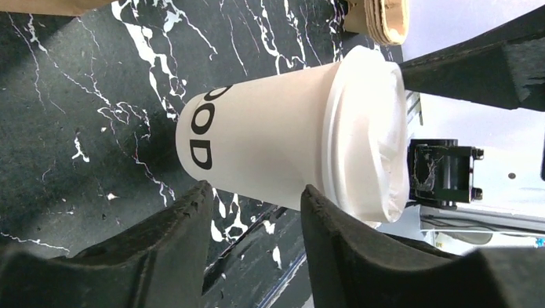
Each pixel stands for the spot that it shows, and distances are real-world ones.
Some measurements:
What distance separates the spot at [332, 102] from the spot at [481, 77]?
7.9 cm
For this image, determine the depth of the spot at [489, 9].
57.4 cm
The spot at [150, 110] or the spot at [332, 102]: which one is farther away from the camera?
the spot at [150, 110]
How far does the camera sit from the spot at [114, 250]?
7.3 cm
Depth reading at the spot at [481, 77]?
16.3 cm
